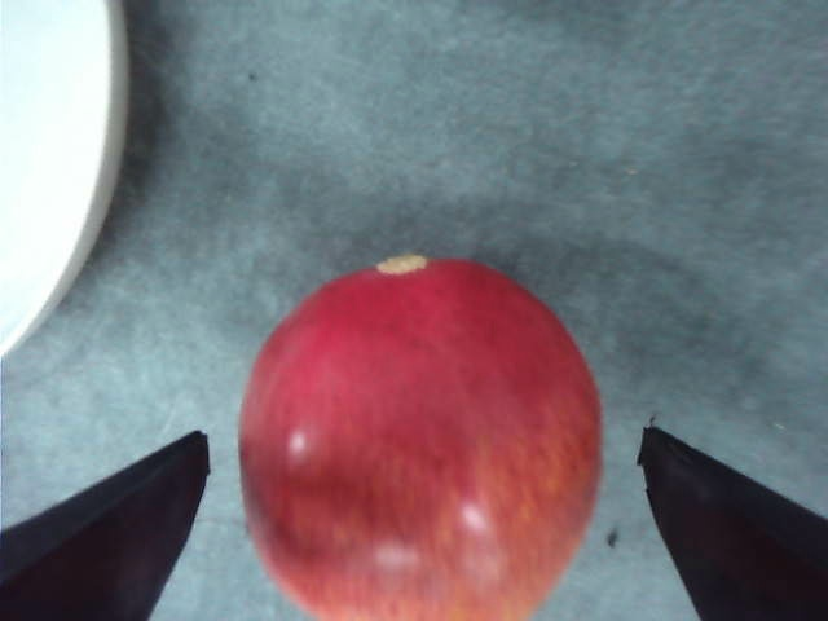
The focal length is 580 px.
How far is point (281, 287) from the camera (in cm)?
17.2
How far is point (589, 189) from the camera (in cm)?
15.4
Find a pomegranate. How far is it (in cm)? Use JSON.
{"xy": [421, 434], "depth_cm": 9.3}
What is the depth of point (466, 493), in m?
0.09
